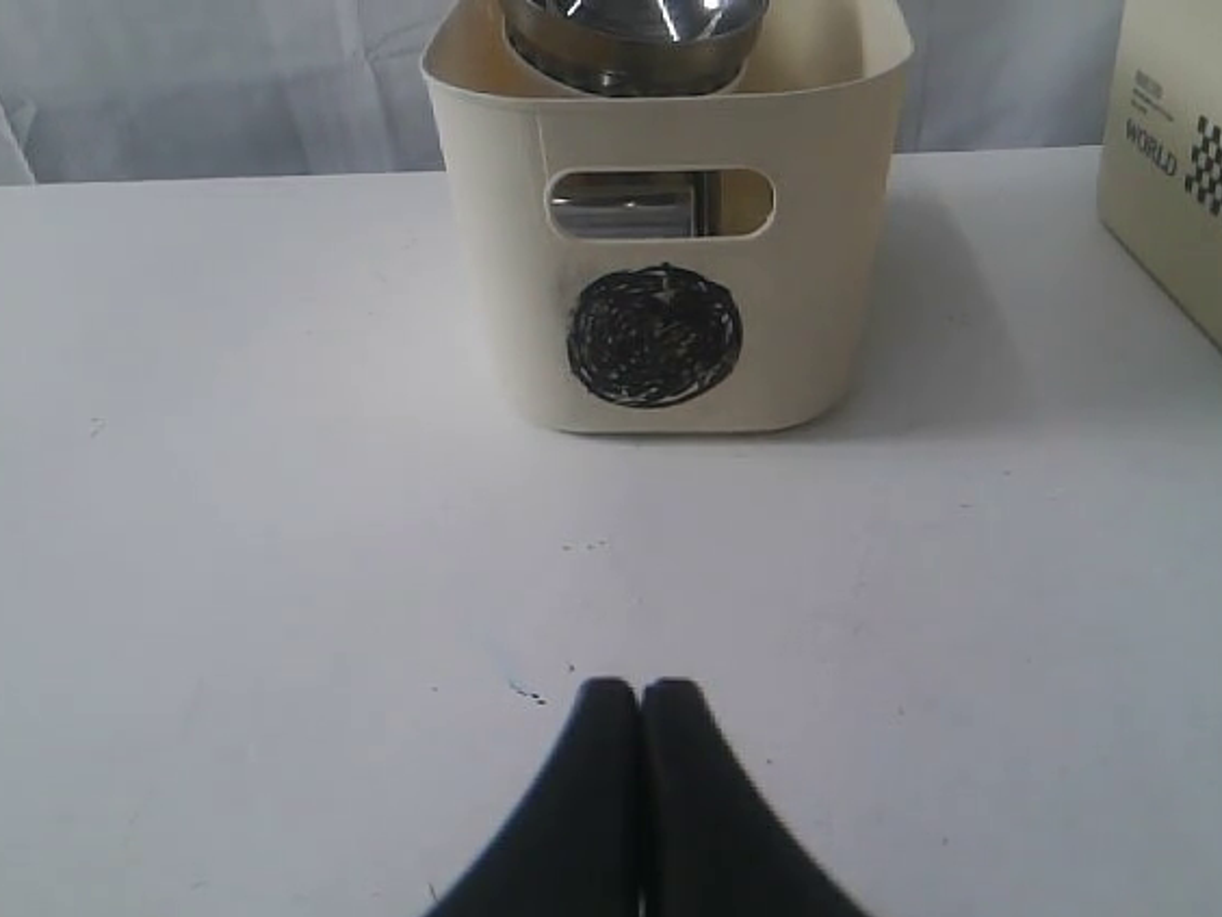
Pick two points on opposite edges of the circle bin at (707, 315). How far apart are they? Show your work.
Real span ≈ 15.8 cm
Opposite edges: (456, 216), (880, 216)
Apparent span = 880 − 456 = 424 px
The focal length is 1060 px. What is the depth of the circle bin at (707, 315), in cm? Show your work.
Distance = focal length × real span ÷ apparent span = 1060 × 15.8 ÷ 424 = 39.5 cm
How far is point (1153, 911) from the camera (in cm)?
26.4
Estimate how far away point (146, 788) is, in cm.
30.5
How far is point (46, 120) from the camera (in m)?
0.742
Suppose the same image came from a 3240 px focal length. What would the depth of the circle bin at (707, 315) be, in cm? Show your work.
Distance = focal length × real span ÷ apparent span = 3240 × 15.8 ÷ 424 = 120.7 cm
